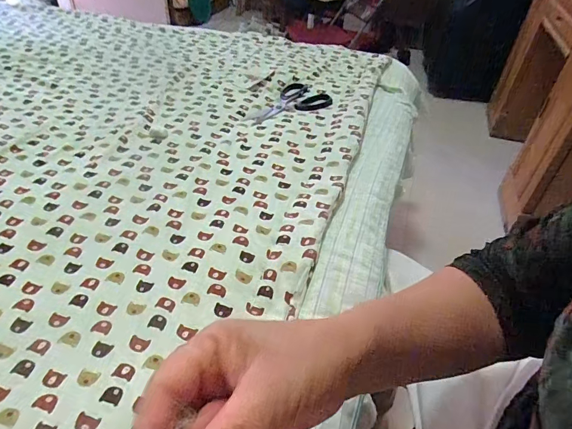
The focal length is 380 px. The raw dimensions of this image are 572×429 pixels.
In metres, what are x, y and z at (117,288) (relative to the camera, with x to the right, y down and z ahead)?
(-0.174, 0.076, 0.391)

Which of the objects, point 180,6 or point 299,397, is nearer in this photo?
point 299,397

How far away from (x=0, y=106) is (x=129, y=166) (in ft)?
1.06

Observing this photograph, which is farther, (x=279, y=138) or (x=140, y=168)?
(x=279, y=138)

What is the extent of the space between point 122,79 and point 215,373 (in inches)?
29.02

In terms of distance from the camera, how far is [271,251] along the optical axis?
1.444 feet

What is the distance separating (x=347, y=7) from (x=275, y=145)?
65.95 inches

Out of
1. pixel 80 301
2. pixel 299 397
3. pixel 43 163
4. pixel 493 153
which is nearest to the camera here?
pixel 299 397

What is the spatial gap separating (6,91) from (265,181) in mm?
551

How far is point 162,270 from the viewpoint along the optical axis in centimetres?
40.9

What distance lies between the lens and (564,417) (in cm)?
21.0

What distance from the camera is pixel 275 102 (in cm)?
72.7

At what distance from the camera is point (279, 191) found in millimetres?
523

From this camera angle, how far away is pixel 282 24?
2.50 metres

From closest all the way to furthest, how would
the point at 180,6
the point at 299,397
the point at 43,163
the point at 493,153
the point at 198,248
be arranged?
the point at 299,397 < the point at 198,248 < the point at 43,163 < the point at 493,153 < the point at 180,6

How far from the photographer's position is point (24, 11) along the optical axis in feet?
3.47

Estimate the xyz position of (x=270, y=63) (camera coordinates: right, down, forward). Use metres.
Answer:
(-0.035, -0.334, 0.837)

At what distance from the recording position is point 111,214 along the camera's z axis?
0.47m

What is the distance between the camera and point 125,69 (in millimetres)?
804

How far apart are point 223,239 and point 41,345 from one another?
200mm

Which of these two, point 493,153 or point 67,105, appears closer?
point 67,105

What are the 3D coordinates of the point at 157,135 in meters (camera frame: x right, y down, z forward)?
(-0.206, -0.126, 0.607)

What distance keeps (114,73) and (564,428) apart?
874mm
